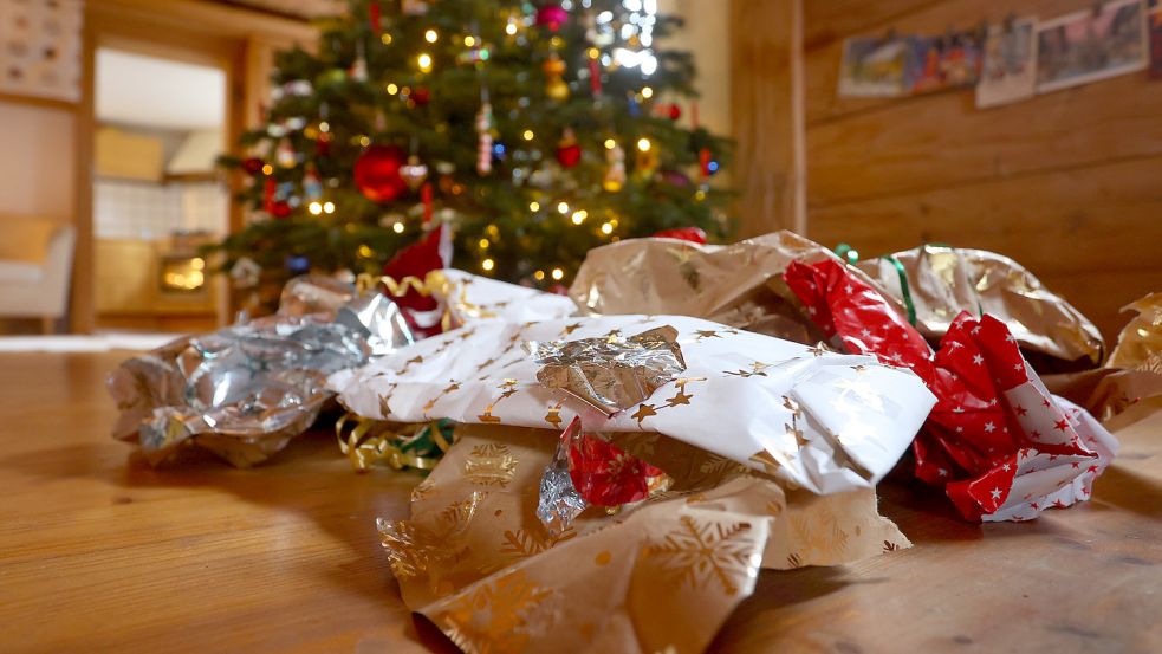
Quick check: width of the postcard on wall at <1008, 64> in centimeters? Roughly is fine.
Approx. 9 centimeters
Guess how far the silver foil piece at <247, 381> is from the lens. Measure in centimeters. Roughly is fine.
Approx. 93 centimeters
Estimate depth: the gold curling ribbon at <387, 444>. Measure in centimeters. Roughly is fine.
Approx. 91 centimeters
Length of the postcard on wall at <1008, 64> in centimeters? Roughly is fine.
Approx. 16 centimeters
